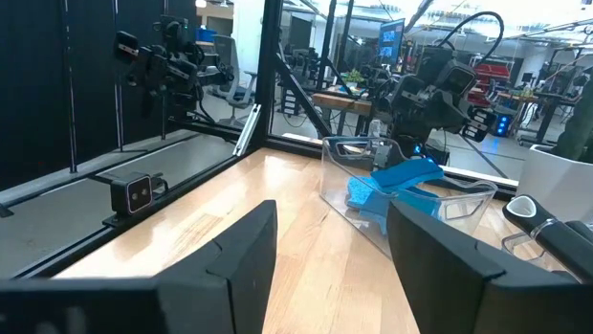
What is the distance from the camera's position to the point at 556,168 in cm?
54.2

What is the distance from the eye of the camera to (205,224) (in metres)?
0.445

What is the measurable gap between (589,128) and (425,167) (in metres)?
0.324

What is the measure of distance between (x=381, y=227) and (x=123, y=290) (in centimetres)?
46.2

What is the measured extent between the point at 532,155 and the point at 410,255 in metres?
0.659

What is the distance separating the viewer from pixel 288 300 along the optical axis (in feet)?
1.077

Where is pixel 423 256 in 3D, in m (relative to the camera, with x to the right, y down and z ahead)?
(0.033, 0.023, 0.080)

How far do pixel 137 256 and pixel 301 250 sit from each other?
7.88 inches

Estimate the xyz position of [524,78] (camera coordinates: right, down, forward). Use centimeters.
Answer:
(284.7, -109.8, 381.7)

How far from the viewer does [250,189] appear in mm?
563

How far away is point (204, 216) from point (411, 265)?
41.1 centimetres

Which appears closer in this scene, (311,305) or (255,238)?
(255,238)

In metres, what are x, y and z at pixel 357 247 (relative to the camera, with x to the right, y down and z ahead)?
(0.085, 0.112, 0.433)

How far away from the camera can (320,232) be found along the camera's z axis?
461mm

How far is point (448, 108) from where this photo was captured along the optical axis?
527mm

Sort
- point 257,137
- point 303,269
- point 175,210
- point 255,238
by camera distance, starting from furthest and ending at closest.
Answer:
1. point 257,137
2. point 175,210
3. point 303,269
4. point 255,238

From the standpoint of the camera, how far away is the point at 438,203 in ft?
1.330

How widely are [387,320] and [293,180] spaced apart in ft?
1.152

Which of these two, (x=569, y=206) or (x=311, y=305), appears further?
(x=569, y=206)

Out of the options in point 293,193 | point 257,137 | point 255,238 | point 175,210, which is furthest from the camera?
point 257,137

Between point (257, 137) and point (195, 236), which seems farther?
point (257, 137)

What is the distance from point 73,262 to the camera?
1.158 feet

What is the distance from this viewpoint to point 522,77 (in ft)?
12.524
